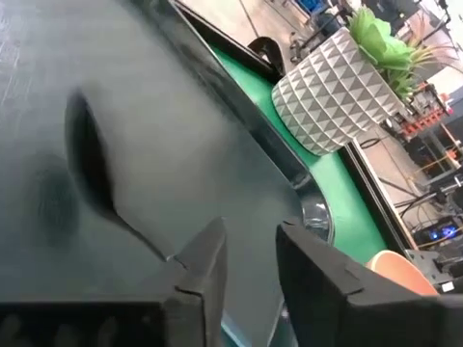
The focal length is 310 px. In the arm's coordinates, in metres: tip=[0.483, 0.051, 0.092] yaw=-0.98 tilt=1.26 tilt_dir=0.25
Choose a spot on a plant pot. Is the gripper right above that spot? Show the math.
Plant pot: at (336, 96)
Going straight down, the gripper lands at: (114, 301)
Gap right in the image ~ 0.178 m
Gap up in the image ~ 0.284 m
Image right, in the arm's axes = (cos(yaw), sin(yaw)) = (cos(-0.98), sin(-0.98)) = (0.557, -0.830)
Image up, in the arm's axes = (-sin(yaw), cos(yaw)) = (0.830, 0.557)
Move = gap right * image right + gap up * image up = 0.178 * (0.557, -0.830) + 0.284 * (0.830, 0.557) = (0.335, 0.010) m
Goal = tip + move = (0.483, 0.051) + (0.335, 0.010) = (0.818, 0.061) m
Distance to move = sqrt(0.335**2 + 0.010**2) = 0.335 m
Lined up (within 0.02 m)? 0.335 >= 0.02, so no
